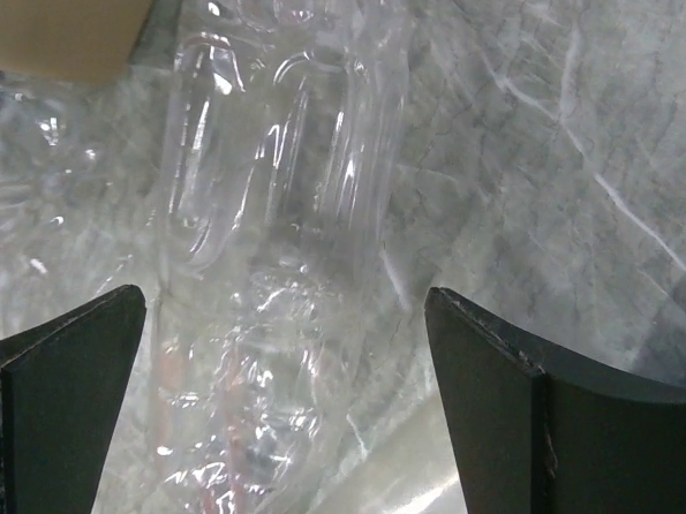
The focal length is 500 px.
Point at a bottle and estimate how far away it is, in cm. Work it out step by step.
Pixel: (279, 144)
Edge pixels: (156, 222), (379, 252)
Apparent span = √((379 − 156)² + (252 − 222)²) = 225 px
Real span ≈ 8.8 cm
Distance from the camera = focal length × real span ÷ apparent span = 500 × 8.8 ÷ 225 = 19.6 cm
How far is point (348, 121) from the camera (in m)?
0.18
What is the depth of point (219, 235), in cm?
19.4
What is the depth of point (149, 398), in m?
0.21
